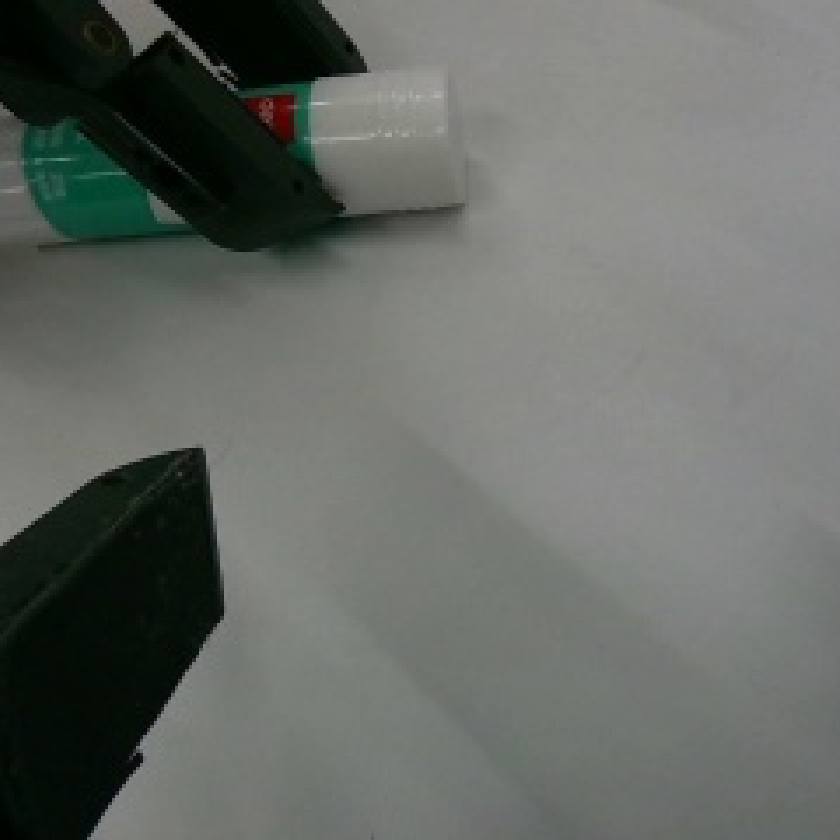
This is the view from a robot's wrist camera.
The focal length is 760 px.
Operator: will need to grip the white ribbed cap near (383, 131), how wide is it
I need it in mm.
Robot: 27 mm.
Operator: What's the camera depth reading for the white ribbed cap near (383, 131), in mm?
Robot: 138 mm.
